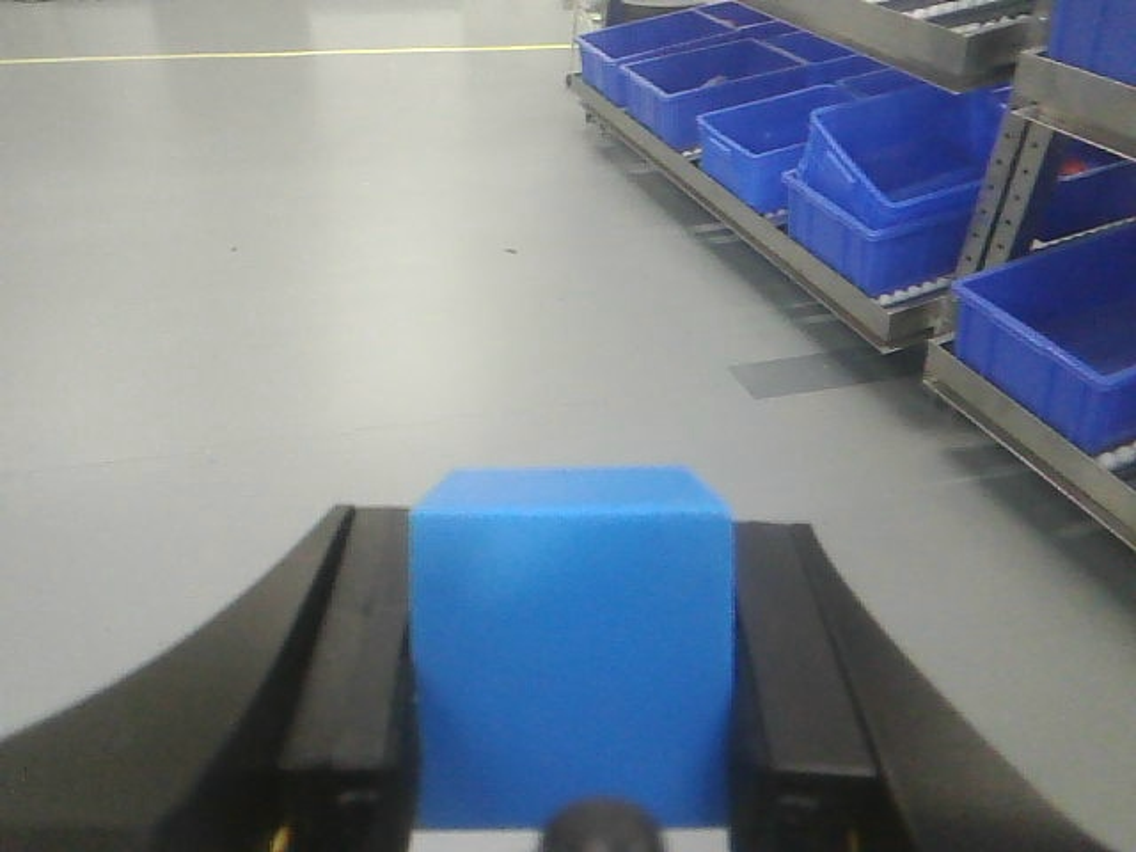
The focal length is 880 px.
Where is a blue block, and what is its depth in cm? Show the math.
Pixel: (574, 590)
Edge pixels: (570, 470), (575, 799)
Span in pixels = sqrt((575 - 570)**2 + (799 - 470)**2) = 329 px
True span ~ 3.7 cm
Distance from the camera = focal length * true span / span in pixels = 880 * 3.7 / 329 = 9.9 cm
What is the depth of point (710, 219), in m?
2.577
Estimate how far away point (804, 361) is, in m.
1.972
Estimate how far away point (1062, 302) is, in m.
1.640
